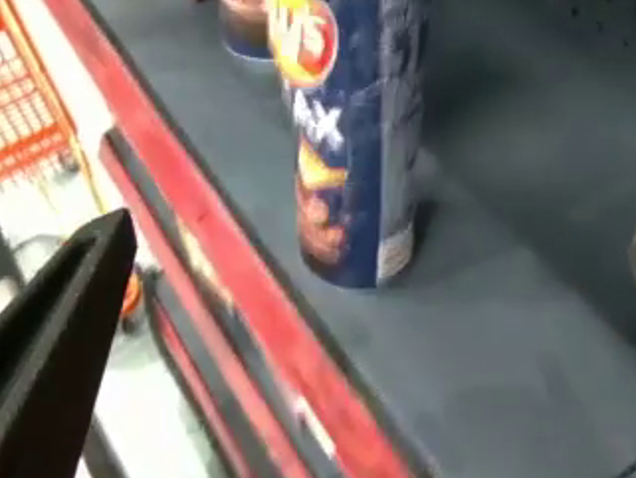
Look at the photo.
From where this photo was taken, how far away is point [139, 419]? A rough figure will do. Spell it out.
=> One hundred thirty centimetres.
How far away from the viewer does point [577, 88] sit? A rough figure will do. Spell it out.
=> Forty-four centimetres.
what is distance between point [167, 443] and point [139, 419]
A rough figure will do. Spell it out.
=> Eight centimetres.
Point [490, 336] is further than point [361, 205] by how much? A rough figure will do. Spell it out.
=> Five centimetres.
